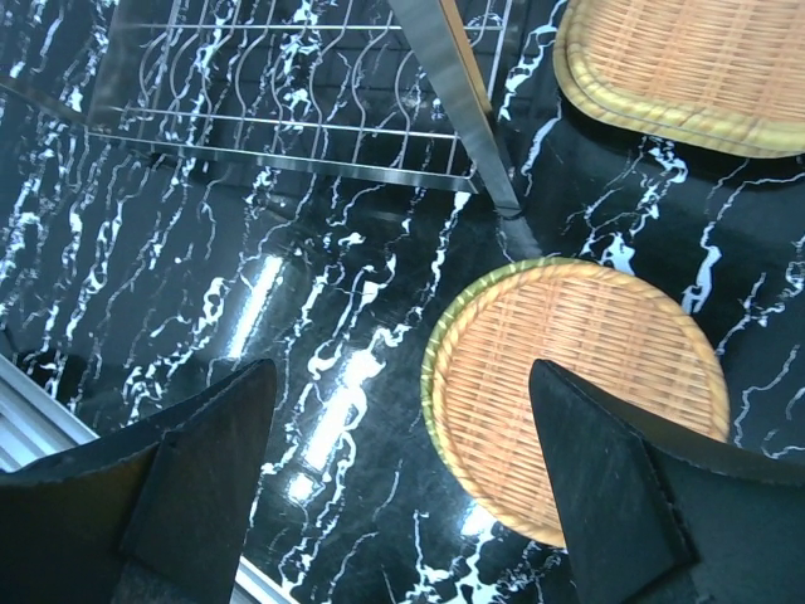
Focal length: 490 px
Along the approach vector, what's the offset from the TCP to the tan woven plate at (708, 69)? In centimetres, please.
roughly 23 centimetres
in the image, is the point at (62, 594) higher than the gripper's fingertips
no
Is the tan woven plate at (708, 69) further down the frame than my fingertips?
no
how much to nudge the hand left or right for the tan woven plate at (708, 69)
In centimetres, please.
20 centimetres right
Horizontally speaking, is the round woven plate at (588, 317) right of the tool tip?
yes
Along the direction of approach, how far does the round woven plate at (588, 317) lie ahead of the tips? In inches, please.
roughly 5 inches
